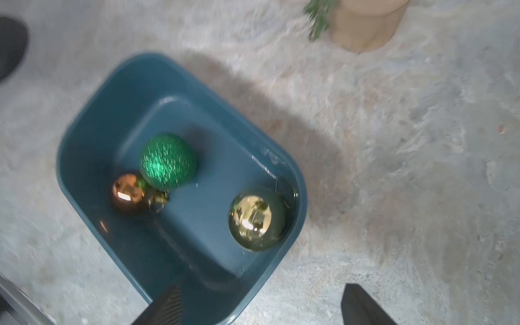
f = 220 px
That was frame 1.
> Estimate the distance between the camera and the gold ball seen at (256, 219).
19.6 cm
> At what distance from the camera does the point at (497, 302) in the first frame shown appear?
19.6 cm
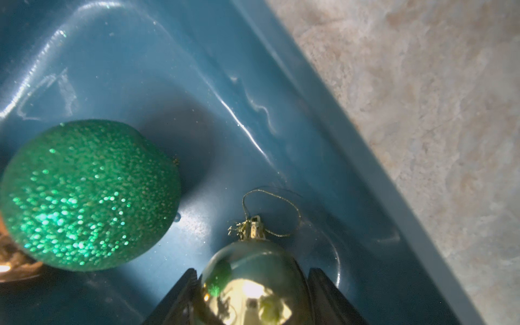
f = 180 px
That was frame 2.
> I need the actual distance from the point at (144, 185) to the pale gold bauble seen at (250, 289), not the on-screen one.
5.7 cm
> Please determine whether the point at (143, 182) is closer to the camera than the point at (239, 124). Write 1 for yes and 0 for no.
1
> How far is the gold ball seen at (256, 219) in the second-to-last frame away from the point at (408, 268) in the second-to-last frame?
15.6 cm
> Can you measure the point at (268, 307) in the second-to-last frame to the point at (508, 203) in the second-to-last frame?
25.0 cm
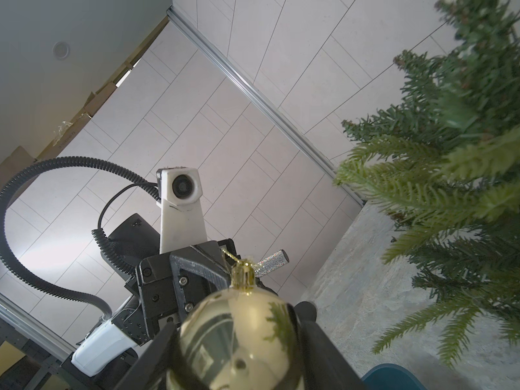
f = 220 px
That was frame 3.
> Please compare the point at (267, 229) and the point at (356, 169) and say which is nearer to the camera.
the point at (356, 169)
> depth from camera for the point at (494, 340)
34.7 cm
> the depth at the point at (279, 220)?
84.7 cm
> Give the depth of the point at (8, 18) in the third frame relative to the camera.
121.3 cm
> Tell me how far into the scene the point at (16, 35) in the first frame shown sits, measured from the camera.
37.2 cm
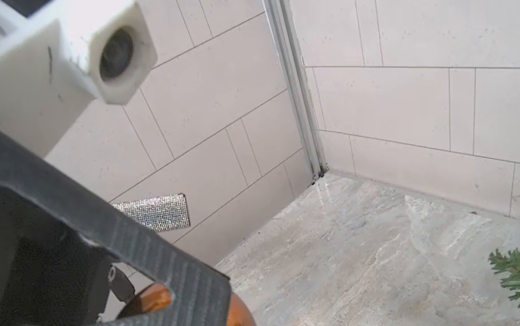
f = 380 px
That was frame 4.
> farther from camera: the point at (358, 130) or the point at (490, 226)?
the point at (358, 130)
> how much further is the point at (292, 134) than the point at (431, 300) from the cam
36.2 cm
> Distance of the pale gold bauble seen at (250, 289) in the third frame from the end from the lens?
7.3 cm
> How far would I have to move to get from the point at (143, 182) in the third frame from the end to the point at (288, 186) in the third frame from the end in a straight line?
7.6 cm
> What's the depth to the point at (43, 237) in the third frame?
67.2 cm
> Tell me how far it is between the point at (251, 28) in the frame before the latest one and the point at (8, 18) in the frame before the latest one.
168.4 cm
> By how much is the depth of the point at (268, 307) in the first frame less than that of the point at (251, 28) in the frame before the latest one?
39.7 cm
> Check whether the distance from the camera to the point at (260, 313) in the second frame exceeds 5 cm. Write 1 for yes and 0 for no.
1
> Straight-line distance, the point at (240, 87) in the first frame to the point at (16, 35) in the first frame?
40.1 cm
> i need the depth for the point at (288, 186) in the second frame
11.2 cm
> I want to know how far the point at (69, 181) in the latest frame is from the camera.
10.8 cm
